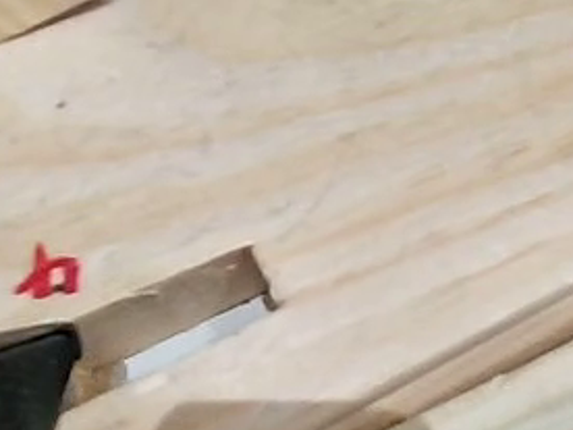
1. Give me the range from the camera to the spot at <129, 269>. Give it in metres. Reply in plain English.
Its depth is about 0.114 m.
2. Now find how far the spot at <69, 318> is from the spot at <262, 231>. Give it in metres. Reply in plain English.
Looks like 0.035 m.
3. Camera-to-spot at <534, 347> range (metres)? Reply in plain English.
Roughly 0.104 m from the viewpoint.
